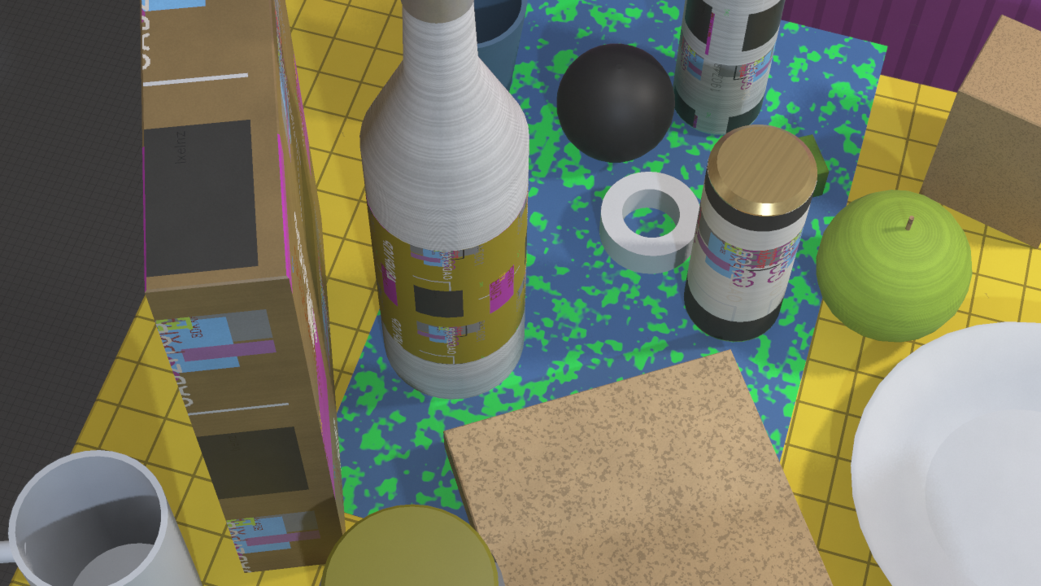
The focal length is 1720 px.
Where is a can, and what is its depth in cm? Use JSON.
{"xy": [748, 230], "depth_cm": 83.1}
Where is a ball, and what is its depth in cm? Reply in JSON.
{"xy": [615, 102], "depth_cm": 93.7}
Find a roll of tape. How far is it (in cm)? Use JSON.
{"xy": [655, 197], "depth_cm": 96.4}
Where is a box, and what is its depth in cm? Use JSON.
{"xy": [241, 269], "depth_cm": 62.5}
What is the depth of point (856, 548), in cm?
87.3
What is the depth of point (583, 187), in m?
0.981
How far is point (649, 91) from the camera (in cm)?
94.1
